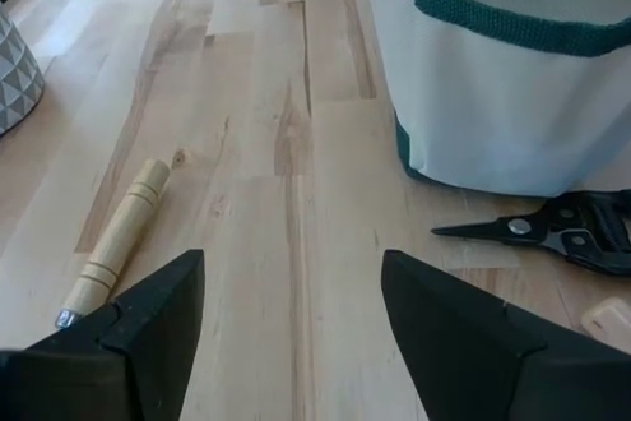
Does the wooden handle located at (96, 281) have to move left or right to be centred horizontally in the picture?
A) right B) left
A

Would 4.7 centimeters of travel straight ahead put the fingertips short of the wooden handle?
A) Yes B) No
A

